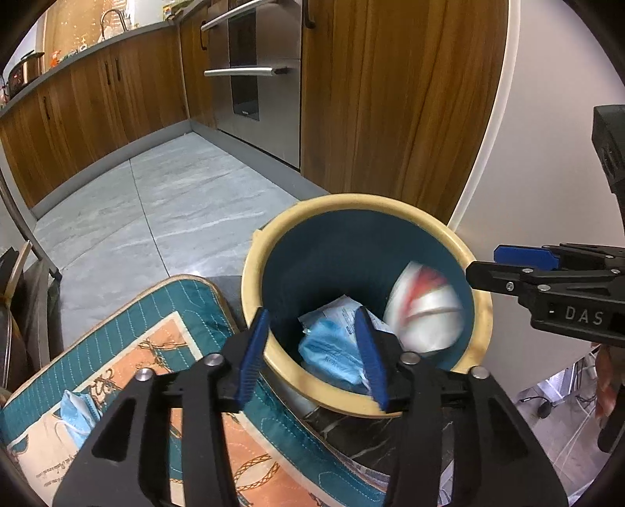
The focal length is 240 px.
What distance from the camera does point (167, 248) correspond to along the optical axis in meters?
0.590

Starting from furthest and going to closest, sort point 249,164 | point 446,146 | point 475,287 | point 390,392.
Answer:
point 249,164
point 446,146
point 475,287
point 390,392

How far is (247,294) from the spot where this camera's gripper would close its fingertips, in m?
0.087

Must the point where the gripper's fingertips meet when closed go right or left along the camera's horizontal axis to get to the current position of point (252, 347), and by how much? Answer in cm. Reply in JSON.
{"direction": "left", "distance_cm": 2.2}

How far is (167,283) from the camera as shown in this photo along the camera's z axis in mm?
242

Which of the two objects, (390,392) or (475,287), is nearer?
(390,392)

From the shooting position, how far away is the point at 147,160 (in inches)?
39.41

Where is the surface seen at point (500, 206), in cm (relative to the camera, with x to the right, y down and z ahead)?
(21.1, -5.5, 20.0)

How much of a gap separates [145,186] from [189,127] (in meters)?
0.645

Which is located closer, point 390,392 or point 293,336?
point 390,392

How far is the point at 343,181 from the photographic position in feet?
1.758

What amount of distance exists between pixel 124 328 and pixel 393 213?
35.3 cm

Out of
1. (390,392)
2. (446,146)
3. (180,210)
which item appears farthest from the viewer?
(180,210)

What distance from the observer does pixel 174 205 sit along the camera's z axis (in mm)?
721

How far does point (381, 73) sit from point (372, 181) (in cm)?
22.5

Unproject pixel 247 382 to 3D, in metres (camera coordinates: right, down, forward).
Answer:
(-0.021, 0.044, 0.073)

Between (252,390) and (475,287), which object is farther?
(475,287)

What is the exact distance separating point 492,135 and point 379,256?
9.23 inches

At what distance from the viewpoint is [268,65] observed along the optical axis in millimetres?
487

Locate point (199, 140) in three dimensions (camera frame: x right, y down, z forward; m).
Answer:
(-0.616, -0.645, 1.130)

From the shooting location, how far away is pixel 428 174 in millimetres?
362

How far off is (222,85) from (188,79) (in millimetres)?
505

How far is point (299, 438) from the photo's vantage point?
15.0 cm

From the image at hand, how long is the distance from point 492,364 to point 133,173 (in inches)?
58.01

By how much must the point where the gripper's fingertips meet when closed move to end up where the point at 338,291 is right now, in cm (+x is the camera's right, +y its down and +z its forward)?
(5.0, 2.7, 28.0)

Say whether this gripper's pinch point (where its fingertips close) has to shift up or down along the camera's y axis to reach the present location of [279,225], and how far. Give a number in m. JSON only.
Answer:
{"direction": "up", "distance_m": 0.068}

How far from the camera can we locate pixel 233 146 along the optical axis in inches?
35.43
